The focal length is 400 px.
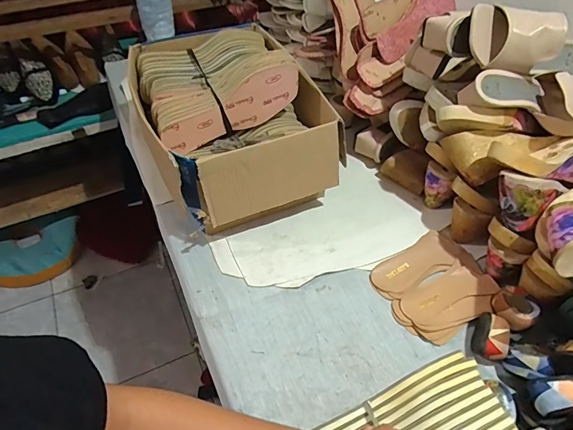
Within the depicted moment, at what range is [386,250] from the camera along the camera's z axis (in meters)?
0.684

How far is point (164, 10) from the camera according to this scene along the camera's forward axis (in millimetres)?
997

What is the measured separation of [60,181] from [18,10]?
707 millimetres

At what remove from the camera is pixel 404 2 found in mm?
769

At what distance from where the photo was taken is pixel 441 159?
67.6 centimetres

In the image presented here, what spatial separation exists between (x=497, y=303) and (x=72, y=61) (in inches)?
44.36

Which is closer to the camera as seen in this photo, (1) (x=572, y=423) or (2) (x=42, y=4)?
(1) (x=572, y=423)

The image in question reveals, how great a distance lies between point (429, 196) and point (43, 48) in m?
1.070

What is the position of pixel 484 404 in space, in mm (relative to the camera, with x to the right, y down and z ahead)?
(228, 219, 461)

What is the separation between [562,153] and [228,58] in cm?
56.6

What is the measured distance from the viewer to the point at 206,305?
0.606 metres

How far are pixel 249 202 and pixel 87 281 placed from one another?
1.072 metres

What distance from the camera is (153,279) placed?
4.806 feet

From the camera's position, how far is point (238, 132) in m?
0.684

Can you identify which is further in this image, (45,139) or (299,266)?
(45,139)

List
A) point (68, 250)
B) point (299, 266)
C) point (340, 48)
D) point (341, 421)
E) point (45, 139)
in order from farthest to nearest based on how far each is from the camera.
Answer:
point (68, 250) → point (45, 139) → point (340, 48) → point (299, 266) → point (341, 421)

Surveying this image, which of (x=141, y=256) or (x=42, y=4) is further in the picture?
(x=141, y=256)

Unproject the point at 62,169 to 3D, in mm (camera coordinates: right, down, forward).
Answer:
(-893, -182, 1597)

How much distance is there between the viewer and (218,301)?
2.015 ft

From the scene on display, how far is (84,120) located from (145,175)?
0.441 meters

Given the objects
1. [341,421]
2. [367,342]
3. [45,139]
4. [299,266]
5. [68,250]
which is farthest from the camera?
[68,250]

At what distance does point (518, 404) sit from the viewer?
513mm

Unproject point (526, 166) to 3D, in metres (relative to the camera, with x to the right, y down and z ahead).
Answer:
(0.331, -0.066, 0.552)
